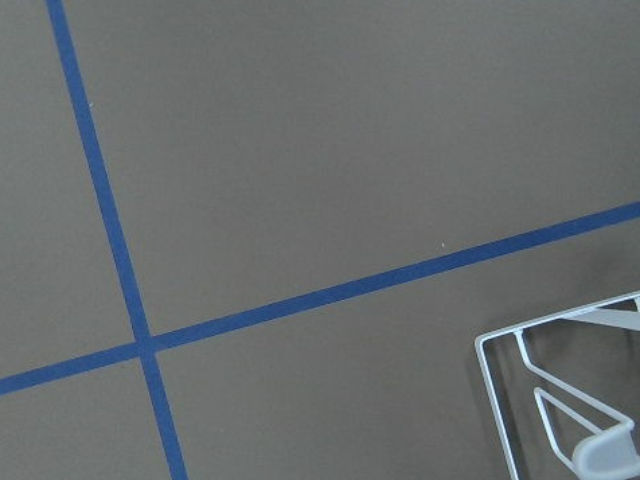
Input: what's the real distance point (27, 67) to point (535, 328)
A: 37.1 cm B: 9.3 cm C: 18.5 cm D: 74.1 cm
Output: A: 37.1 cm
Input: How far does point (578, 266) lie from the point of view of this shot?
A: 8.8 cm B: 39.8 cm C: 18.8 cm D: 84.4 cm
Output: B: 39.8 cm
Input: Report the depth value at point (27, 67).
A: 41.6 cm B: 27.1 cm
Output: A: 41.6 cm
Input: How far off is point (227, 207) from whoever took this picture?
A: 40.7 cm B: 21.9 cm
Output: A: 40.7 cm
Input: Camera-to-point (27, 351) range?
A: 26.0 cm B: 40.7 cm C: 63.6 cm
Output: B: 40.7 cm
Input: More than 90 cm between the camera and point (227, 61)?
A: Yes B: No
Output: B: No
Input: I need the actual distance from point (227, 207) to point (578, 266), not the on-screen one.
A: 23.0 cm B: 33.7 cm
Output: A: 23.0 cm
